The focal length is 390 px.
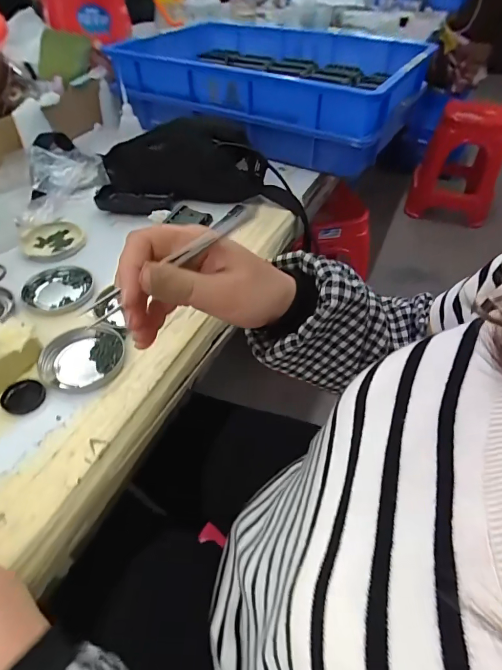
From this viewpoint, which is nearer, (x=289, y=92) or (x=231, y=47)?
(x=289, y=92)

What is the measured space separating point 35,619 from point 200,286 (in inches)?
8.27

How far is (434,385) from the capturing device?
20.3 cm

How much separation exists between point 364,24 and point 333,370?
2.286 meters

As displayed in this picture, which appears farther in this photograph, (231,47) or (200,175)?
(231,47)

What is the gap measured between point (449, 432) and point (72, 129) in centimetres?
90.3

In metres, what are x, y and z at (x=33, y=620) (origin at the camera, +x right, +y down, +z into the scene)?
(-0.122, 0.159, 0.219)

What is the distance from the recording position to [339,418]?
0.779 ft

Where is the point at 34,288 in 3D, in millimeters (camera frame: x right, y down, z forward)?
(-259, -55, 470)

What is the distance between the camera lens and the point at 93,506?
31.8 centimetres

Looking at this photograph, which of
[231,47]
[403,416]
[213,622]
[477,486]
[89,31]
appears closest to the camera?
[477,486]

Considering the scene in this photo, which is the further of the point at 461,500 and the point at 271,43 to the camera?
the point at 271,43

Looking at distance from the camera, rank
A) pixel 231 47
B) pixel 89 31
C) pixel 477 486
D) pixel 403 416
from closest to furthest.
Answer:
pixel 477 486 < pixel 403 416 < pixel 231 47 < pixel 89 31

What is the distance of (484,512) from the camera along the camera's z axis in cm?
15.1

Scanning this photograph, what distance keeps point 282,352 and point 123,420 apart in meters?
0.156

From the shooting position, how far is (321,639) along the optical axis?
152mm

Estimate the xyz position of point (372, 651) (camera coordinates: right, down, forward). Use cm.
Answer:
(4.3, 11.2, 13.9)

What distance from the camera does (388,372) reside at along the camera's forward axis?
227 millimetres

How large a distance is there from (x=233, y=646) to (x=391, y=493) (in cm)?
23.9

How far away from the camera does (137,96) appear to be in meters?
0.762

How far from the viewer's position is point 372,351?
34.7cm

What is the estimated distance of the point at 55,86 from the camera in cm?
73.2

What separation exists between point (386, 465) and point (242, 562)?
18.9 centimetres
